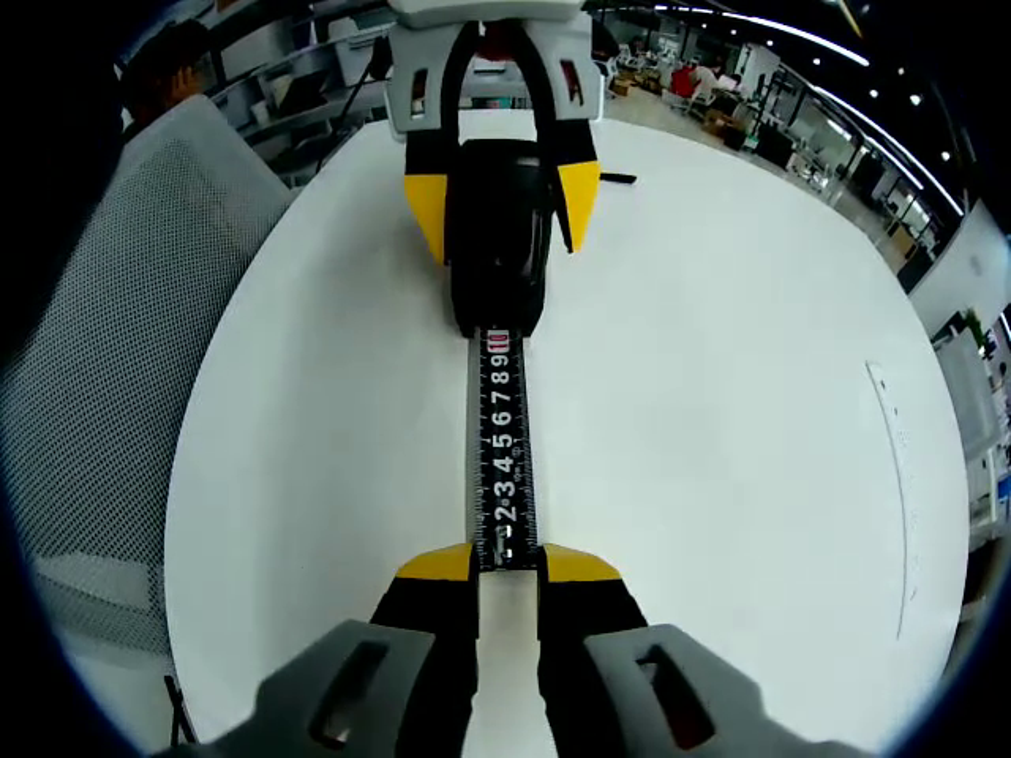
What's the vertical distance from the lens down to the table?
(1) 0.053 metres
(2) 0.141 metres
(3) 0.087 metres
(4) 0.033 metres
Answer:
(2)
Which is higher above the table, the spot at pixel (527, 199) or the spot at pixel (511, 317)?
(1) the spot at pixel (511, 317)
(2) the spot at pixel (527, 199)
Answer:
(2)
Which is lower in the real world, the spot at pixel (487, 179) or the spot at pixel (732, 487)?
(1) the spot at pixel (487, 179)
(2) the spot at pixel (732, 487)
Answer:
(2)
